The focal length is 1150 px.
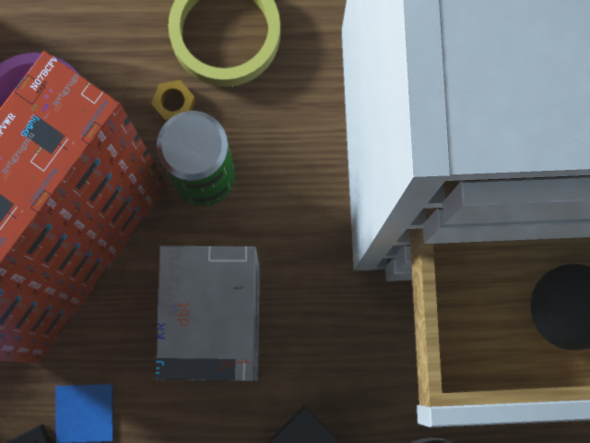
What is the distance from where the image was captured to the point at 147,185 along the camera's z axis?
90.9 cm

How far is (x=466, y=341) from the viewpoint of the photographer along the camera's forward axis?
77.7cm

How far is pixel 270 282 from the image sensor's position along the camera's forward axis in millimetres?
975

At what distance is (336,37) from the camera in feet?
3.300

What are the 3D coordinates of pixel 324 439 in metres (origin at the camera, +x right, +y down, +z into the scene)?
(0.023, 0.170, 0.896)

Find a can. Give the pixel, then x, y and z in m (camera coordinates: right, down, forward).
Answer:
[196,157], at (-0.073, -0.048, 0.853)

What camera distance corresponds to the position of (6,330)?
0.796 meters

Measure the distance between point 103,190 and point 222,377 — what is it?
0.157 m

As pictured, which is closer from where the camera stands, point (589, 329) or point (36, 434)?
point (589, 329)

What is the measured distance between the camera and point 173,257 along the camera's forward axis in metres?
0.827

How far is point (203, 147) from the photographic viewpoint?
33.64 inches

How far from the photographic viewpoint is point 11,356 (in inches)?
33.79

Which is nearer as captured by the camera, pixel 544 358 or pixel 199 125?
pixel 544 358

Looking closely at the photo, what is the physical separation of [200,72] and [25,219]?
327 millimetres

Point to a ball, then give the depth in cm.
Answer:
[563,306], 72.8 cm

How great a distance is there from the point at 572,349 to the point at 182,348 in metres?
0.270

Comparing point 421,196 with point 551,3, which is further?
point 421,196

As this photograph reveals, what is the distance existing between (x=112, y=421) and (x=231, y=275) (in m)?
0.210

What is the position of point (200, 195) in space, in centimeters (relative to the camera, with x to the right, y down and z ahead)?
(-7.6, -2.1, 92.3)
